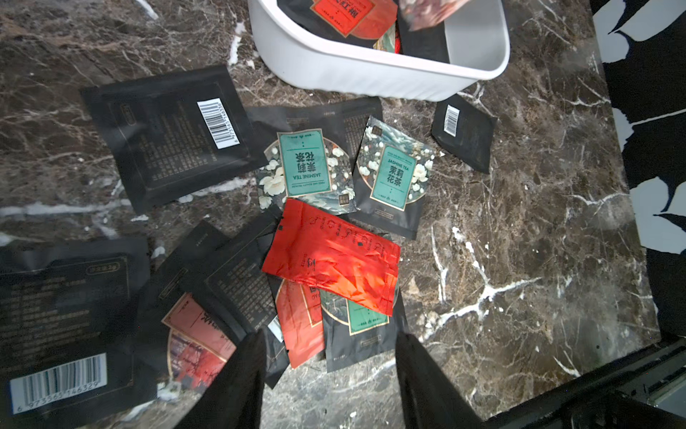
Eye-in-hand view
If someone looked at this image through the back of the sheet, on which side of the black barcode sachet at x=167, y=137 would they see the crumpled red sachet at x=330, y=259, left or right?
left
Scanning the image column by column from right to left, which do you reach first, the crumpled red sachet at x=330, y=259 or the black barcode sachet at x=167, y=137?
the crumpled red sachet
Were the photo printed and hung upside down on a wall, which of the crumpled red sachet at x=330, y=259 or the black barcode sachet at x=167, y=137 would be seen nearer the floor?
the black barcode sachet
